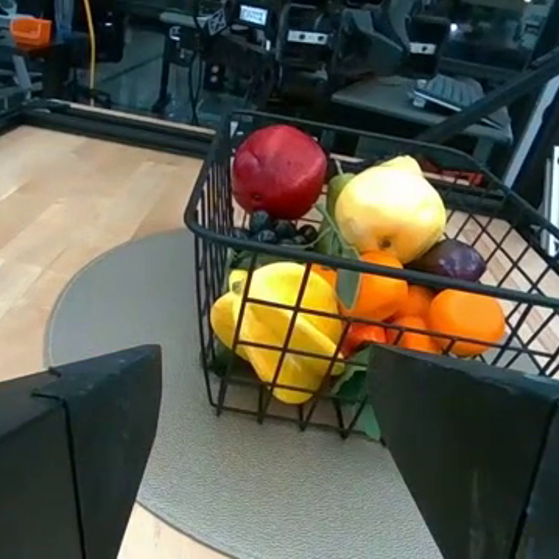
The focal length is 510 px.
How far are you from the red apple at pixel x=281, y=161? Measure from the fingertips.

Roughly 35.4 cm.

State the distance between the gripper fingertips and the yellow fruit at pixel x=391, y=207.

Roughly 27.5 cm.

